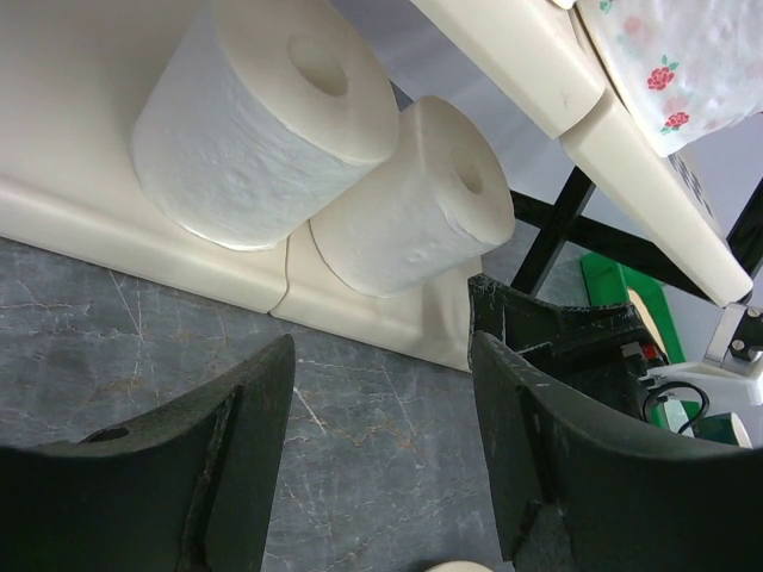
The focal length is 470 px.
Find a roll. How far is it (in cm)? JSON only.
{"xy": [268, 113], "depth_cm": 19.4}
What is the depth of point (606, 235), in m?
0.410
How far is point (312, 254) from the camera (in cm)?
32.3
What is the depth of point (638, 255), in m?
0.383
